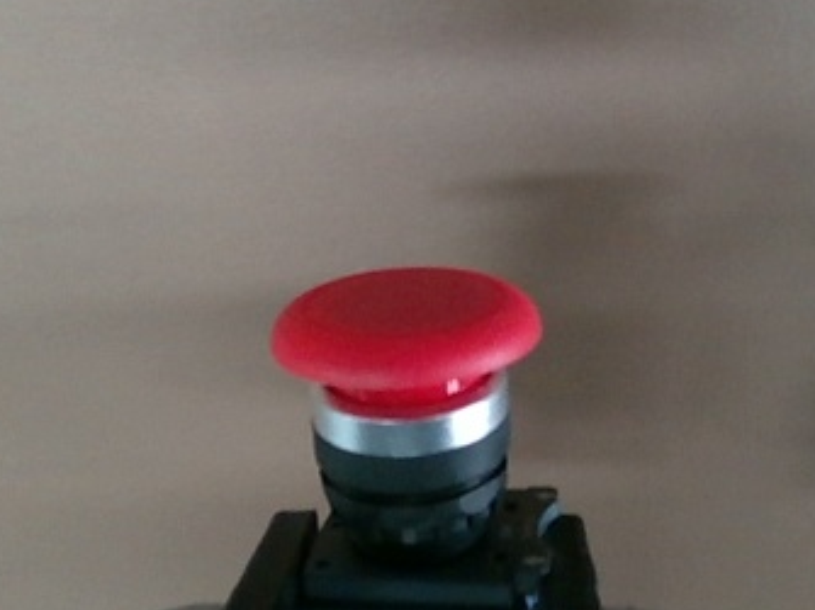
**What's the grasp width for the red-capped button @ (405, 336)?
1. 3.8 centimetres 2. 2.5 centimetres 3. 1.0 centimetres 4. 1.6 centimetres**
1

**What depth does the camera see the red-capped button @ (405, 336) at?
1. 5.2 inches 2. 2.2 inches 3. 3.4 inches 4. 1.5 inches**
1

